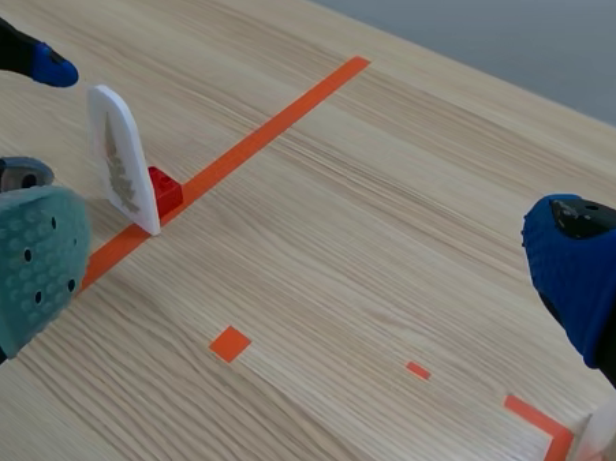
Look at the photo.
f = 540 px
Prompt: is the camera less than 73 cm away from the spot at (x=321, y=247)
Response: yes

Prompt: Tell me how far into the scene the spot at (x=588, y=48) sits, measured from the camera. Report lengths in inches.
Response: 41.5

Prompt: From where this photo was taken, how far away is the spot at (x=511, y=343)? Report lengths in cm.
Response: 34.9

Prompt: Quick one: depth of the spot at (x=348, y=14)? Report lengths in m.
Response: 0.995

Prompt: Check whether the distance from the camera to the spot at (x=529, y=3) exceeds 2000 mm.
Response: no

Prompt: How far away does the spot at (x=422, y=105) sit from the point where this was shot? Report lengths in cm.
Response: 50.6

